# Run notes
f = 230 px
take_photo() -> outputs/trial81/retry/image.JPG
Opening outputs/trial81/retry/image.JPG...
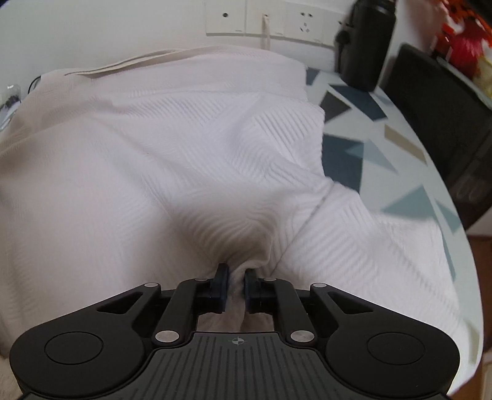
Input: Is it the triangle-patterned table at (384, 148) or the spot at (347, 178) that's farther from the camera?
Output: The triangle-patterned table at (384, 148).
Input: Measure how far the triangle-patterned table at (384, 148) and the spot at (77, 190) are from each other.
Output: 0.39 meters.
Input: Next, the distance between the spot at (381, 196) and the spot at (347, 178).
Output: 0.04 meters.
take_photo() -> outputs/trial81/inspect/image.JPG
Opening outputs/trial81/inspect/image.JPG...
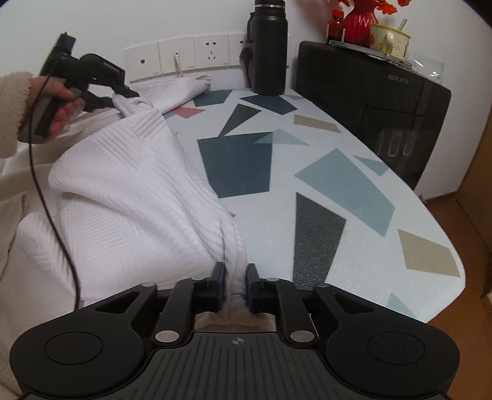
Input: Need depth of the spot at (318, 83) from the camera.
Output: 0.44 meters.
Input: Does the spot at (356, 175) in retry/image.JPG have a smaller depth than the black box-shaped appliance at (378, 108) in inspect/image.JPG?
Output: Yes.
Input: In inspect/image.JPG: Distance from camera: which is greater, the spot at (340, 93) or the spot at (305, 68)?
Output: The spot at (305, 68).
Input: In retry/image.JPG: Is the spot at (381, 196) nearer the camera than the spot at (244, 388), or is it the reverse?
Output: The spot at (244, 388).
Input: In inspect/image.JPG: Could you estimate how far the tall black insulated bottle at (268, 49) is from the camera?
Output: 0.41 meters.
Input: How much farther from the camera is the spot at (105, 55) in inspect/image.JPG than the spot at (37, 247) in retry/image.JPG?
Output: 0.24 meters.
